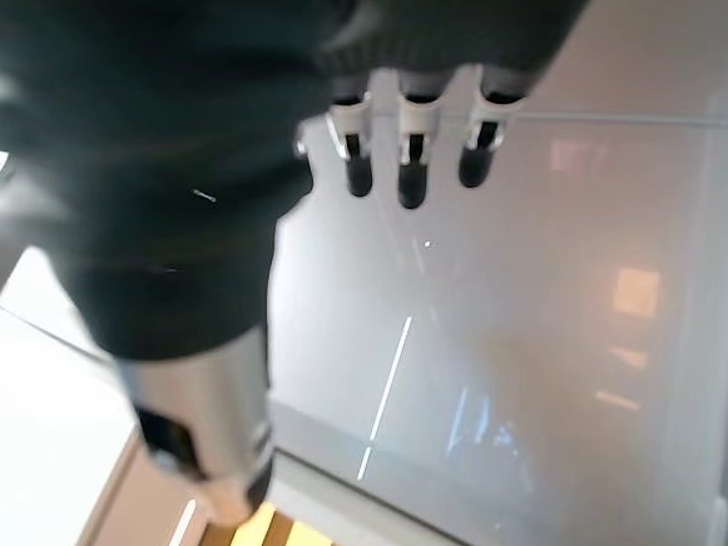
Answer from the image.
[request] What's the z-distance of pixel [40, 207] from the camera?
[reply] 5.3 cm
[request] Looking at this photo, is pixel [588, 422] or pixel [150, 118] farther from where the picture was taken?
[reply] pixel [588, 422]
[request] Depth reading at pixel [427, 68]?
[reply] 6.7 cm
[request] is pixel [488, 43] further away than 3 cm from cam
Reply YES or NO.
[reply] YES
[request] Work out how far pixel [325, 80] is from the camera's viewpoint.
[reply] 5.8 cm
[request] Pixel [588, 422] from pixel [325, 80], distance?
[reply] 24.5 cm
